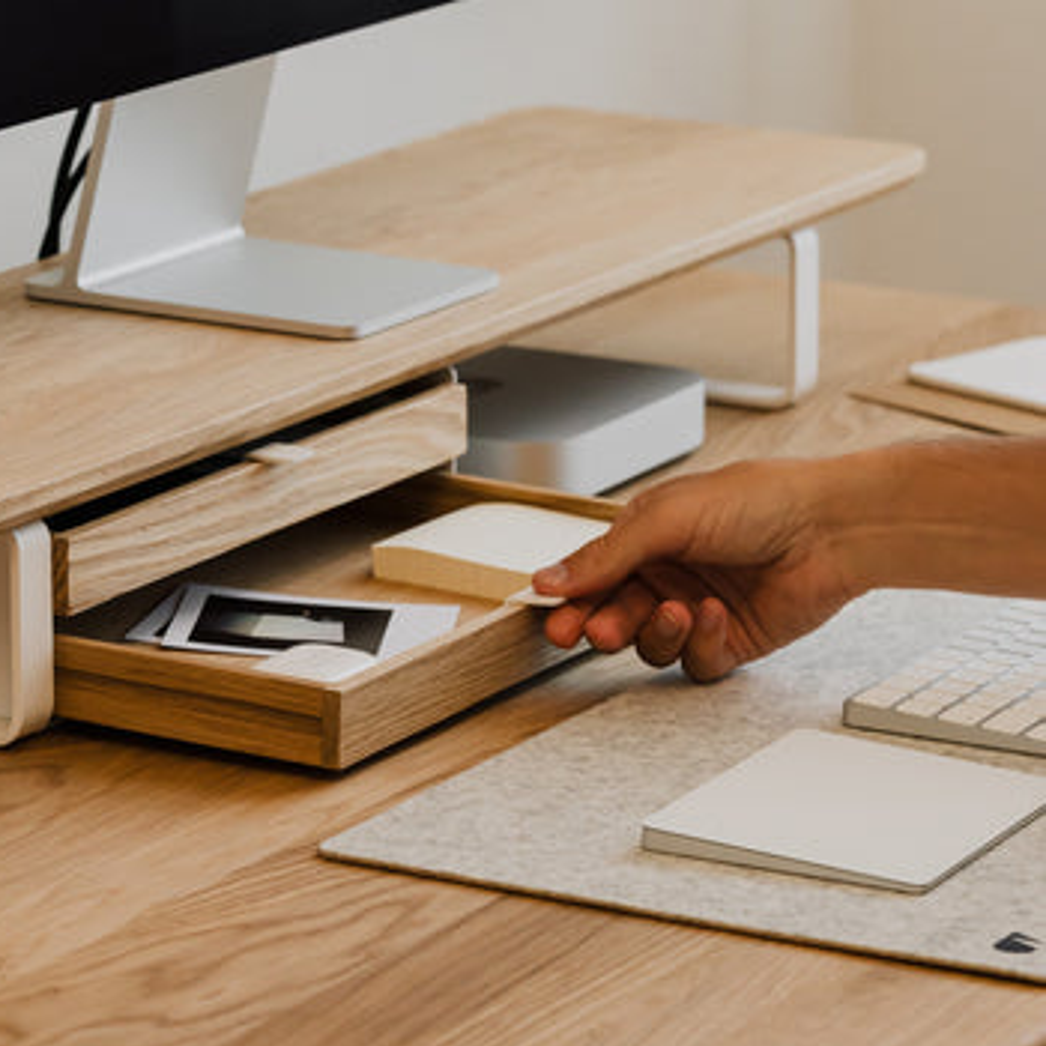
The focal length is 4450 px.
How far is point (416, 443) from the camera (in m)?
2.109
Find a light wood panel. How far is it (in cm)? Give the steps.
Position in the image: (255, 497)
Edge pixels: (55, 578), (467, 410)
Size in the image = sqrt((467 - 55)**2 + (578 - 410)**2) = 445 px
True size ~ 20.0 cm
Distance from the camera = focal length * true size / size in the image = 4450 * 20.0 / 445 = 200.0 cm
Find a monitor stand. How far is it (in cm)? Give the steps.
Position in the image: (201, 225)
Edge pixels: (88, 171), (470, 297)
Size in the image = sqrt((470 - 88)**2 + (297 - 171)**2) = 402 px
True size ~ 19.8 cm
Distance from the camera = focal length * true size / size in the image = 4450 * 19.8 / 402 = 219.2 cm
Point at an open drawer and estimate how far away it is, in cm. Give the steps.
Position in the image: (300, 700)
Edge pixels: (55, 706), (611, 515)
Size in the image = sqrt((611 - 55)**2 + (706 - 515)**2) = 588 px
True size ~ 25.3 cm
Distance from the camera = focal length * true size / size in the image = 4450 * 25.3 / 588 = 191.5 cm
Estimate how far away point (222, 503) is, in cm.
198.6
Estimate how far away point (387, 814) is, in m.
1.835
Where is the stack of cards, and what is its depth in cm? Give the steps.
Position in the image: (291, 629)
Edge pixels: (138, 623), (449, 629)
Size in the image = sqrt((449 - 138)**2 + (629 - 623)**2) = 311 px
True size ~ 13.8 cm
Distance from the camera = focal length * true size / size in the image = 4450 * 13.8 / 311 = 197.5 cm
